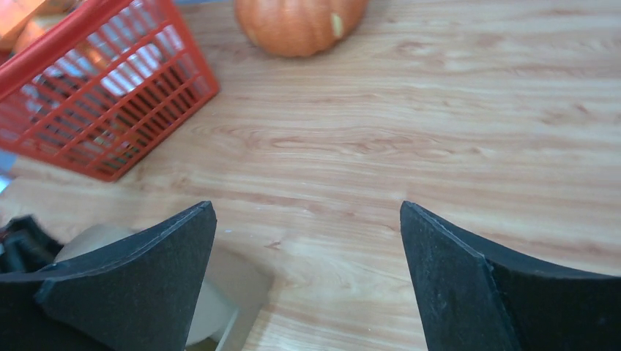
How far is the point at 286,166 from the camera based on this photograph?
0.469m

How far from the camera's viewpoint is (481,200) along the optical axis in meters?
0.382

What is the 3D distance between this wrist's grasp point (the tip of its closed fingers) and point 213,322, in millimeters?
165

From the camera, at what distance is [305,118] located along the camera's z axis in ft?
1.631

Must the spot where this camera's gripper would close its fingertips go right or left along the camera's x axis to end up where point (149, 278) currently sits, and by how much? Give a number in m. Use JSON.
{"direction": "left", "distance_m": 0.040}

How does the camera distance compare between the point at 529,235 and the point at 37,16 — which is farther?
the point at 37,16

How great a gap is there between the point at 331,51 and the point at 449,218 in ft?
1.108

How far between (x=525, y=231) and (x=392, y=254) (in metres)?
0.152

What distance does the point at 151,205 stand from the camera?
1.641ft

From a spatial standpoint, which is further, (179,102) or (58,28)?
(179,102)

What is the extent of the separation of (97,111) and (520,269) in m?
0.513

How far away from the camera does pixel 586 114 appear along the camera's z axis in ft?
1.295

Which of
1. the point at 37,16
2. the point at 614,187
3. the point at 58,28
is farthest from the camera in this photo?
the point at 37,16

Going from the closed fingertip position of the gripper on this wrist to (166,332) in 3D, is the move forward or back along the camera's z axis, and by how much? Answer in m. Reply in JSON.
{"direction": "back", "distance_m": 0.048}

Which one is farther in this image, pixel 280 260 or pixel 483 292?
pixel 280 260

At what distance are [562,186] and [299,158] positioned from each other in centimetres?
33.2

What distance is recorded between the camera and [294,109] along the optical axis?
51.1 centimetres

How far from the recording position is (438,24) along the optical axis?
512 mm

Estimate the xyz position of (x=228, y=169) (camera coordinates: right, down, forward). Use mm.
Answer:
(-124, -7, 493)

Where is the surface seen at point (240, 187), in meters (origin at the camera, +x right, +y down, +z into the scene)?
(-0.101, 0.021, 0.473)

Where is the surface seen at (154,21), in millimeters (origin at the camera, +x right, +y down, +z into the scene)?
(-197, -196, 400)

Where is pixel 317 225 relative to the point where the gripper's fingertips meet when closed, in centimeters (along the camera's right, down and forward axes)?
(1.9, 5.1, 27.1)

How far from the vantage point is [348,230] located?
407mm

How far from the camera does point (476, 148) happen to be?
1.348 feet

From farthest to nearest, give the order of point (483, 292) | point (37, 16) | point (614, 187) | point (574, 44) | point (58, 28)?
point (37, 16) > point (574, 44) > point (614, 187) > point (58, 28) > point (483, 292)

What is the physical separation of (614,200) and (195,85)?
0.581 m

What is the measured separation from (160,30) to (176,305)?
410 mm
